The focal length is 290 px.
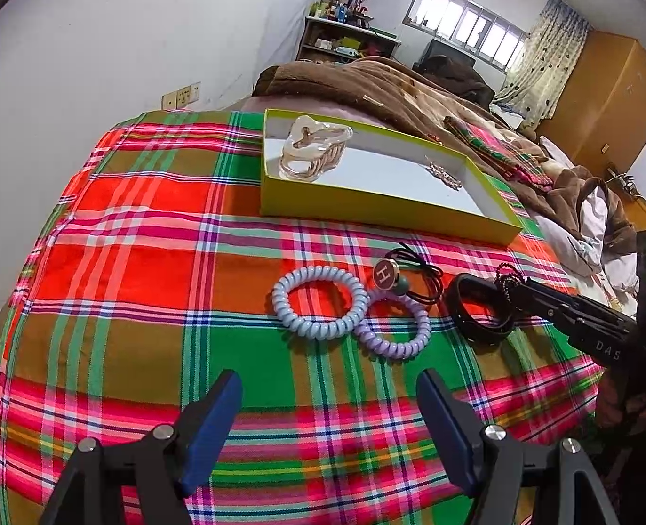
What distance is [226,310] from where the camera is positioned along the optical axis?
0.152 meters

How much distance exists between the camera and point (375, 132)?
1.066 ft

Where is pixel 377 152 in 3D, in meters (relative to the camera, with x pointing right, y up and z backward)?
(0.067, 0.138, -0.340)

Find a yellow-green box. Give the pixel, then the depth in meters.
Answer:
[379, 208], 0.223 meters

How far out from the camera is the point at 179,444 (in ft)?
0.204

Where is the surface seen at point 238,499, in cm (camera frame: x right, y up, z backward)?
(-3.8, -10.0, -8.9)

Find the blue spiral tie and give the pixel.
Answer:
(280,302)

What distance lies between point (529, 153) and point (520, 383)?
119.3cm

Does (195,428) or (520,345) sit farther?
(520,345)

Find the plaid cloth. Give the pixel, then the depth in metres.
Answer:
(144, 255), 0.156 metres

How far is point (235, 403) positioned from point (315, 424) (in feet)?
0.154

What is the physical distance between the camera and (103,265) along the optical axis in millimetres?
142

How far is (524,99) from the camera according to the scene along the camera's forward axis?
72.44 inches

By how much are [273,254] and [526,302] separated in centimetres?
19.2

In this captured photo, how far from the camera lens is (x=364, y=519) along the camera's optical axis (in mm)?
94

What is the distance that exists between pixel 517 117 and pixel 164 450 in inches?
112.00

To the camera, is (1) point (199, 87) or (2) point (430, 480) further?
(1) point (199, 87)

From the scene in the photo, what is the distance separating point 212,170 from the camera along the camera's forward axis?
236 mm

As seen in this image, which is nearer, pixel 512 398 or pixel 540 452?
pixel 540 452

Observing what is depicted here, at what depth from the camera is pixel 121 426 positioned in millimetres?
95
